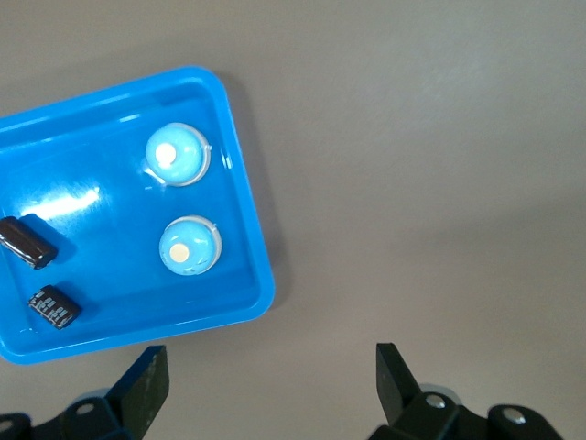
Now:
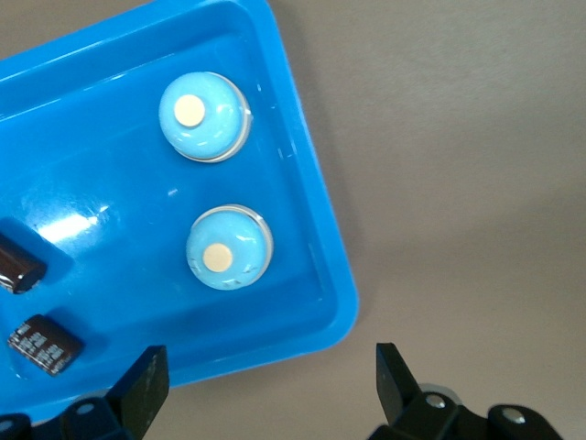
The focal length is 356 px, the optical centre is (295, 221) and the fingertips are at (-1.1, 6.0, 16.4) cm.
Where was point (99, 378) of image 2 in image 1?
[92, 333]
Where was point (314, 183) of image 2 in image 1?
[248, 207]
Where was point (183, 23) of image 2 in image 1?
[165, 92]
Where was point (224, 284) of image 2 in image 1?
[184, 271]
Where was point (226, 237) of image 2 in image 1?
[186, 239]
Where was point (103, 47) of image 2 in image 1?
[106, 104]
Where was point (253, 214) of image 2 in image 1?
[208, 223]
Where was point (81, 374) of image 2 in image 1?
[79, 329]
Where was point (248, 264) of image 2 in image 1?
[201, 258]
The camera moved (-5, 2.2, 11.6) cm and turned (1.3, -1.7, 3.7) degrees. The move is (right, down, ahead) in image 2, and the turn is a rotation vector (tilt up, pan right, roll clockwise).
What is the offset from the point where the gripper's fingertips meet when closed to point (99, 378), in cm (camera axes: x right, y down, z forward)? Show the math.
Match in image 1: (92, 333)
Lens distortion: small
Without the rotation = (92, 333) rotated by (-1.3, 1.7, -3.7) degrees = (112, 353)
Disparity in y = 353 − 378 = -25 px
Pixels from centre = 353 − 221 = 132 px
Depth = (focal length × move down − pixels from centre × move ahead) ÷ disparity = (356 × 2.2 − 132 × 11.6) ÷ (-25) = (783.2 − 1531.2) ÷ (-25) = -748 ÷ (-25) = 29.9 cm
Right of the camera ≈ -16.7 cm
Down from the camera ≈ 13.3 cm
From the fingertips = (right, down, depth) − fingertips = (-16.7, 13.3, 29.9) − (-1.1, 6.0, 16.4) = (-15.6, 7.3, 13.5) cm
If I closed now, would that point be between the fingertips? no
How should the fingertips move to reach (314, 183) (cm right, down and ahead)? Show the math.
Match in image 1: (248, 207)
Lens distortion: small
Without the rotation = (248, 207) rotated by (-1.3, 1.7, -3.7) degrees = (258, 218)
Disparity in x = 258 − 314 = -56 px
Pixels from centre = 258 − 295 = -37 px
Depth = (focal length × move right − pixels from centre × move ahead) ÷ disparity = (356 × (-5) − (-37) × 11.6) ÷ (-56) = (-1780 − (-429.2)) ÷ (-56) = -1350.8 ÷ (-56) = 24.1 cm
Right of the camera = (x − centre x) × depth ÷ focal length = (314 − 295) × 24.1 ÷ 356 = 1.3 cm
Down from the camera = (y − centre y) × depth ÷ focal length = (183 − 221) × 24.1 ÷ 356 = -2.6 cm
From the fingertips = (right, down, depth) − fingertips = (1.3, -2.6, 24.1) − (-1.1, 6.0, 16.4) = (2.4, -8.6, 7.7) cm
If I closed now, would that point be between the fingertips? no
